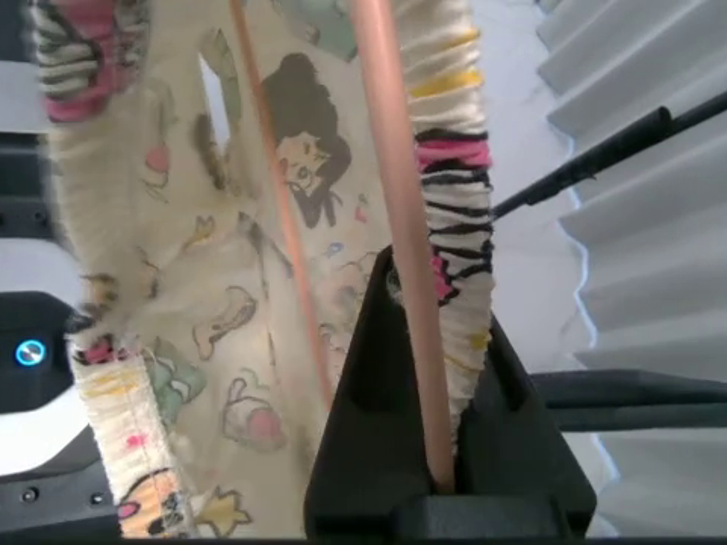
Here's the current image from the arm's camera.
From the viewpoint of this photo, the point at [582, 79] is 1507 mm away.
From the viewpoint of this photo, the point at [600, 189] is 1458 mm away.
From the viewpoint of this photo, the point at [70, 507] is 291 mm away.
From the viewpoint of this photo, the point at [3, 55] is 317 mm away.
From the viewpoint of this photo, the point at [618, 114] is 1395 mm away.
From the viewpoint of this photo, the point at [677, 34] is 1200 mm away.
